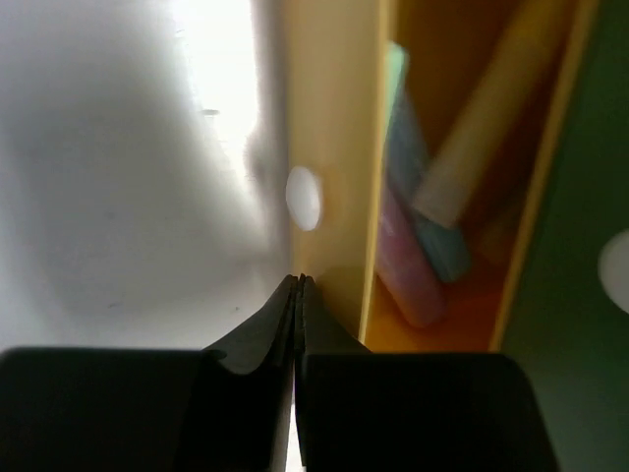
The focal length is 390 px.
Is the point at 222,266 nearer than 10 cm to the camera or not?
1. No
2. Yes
1
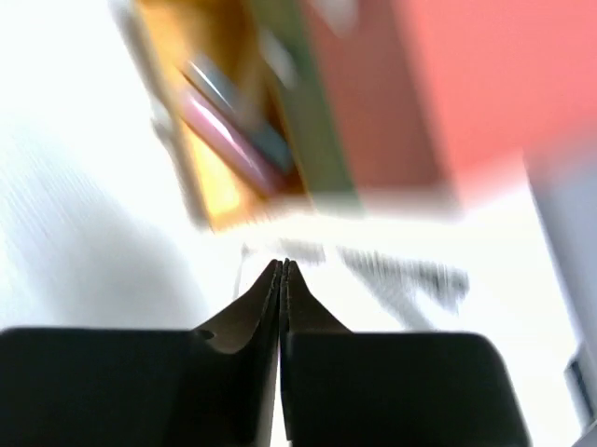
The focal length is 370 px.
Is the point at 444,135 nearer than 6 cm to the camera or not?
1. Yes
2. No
2
